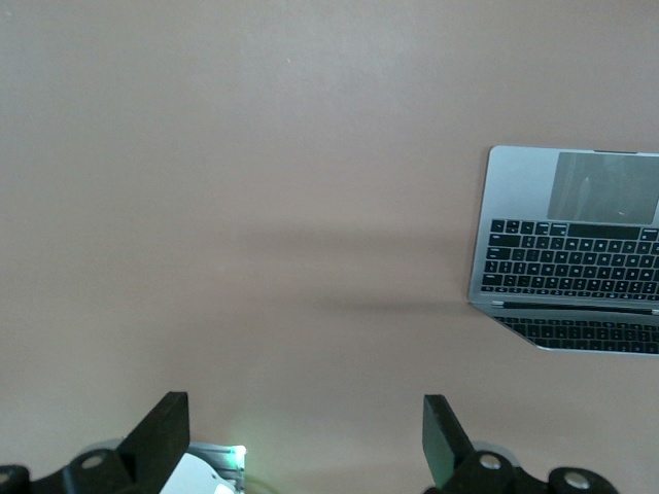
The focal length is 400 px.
What distance is the point at (510, 473) from the camera at in cm? Just the number.

10.0

How far away from the viewer does the point at (202, 15) sit in cm? Just the number.

45.7

Would you say the point at (216, 460) or the point at (233, 106) is farther from the camera?

point at (216, 460)

